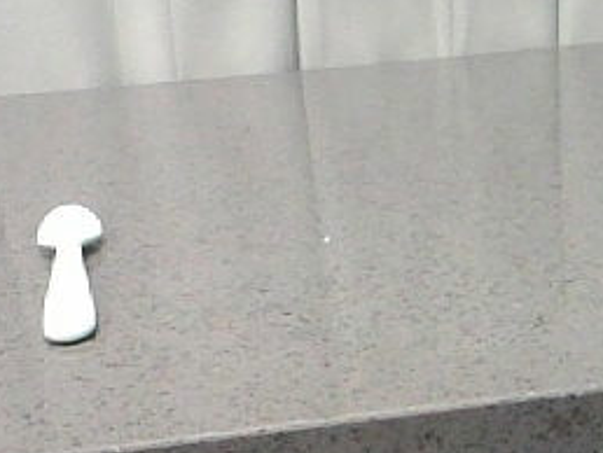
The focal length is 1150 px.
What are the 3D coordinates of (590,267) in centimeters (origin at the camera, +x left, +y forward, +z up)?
(-13.1, 52.2, -1.9)

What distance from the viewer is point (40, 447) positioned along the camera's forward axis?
0.407m

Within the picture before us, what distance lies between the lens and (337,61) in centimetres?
101.5

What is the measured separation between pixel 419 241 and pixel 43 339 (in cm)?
18.8

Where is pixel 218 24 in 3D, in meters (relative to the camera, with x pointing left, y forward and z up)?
(0.069, 1.006, 0.170)

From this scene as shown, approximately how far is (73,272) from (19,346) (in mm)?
63

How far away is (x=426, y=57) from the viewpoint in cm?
102.9

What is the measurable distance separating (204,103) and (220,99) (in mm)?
20

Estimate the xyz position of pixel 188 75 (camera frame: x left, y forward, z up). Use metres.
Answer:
(0.096, 1.014, 0.128)

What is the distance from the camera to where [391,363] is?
44.4 cm

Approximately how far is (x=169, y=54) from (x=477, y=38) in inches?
10.47

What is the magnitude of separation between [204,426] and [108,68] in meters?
0.652

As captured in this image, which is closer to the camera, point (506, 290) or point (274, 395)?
point (274, 395)

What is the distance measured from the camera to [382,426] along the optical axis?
15.98 inches

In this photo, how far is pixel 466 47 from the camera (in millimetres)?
1021

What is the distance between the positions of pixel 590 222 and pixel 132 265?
0.750 feet

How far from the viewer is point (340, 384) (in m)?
0.430

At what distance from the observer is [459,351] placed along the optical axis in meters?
0.448

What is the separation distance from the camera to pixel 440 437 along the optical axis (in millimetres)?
409
